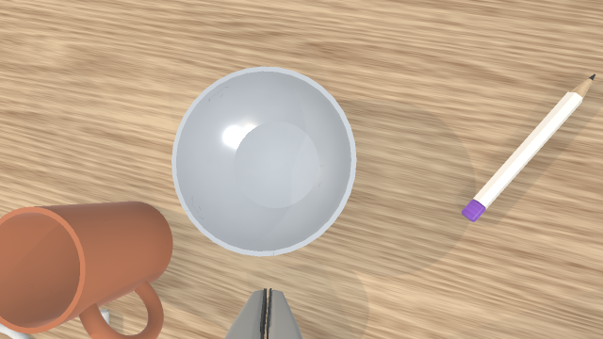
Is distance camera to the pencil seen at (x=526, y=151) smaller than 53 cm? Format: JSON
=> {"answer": true}
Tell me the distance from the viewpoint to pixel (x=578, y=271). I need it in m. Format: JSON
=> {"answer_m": 0.227}
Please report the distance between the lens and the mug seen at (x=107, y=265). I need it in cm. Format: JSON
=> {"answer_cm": 20.1}
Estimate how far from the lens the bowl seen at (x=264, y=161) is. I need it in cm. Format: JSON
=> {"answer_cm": 25.9}
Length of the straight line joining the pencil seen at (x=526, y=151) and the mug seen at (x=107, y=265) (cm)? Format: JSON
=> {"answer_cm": 26.0}
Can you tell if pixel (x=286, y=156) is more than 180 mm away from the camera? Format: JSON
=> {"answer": true}
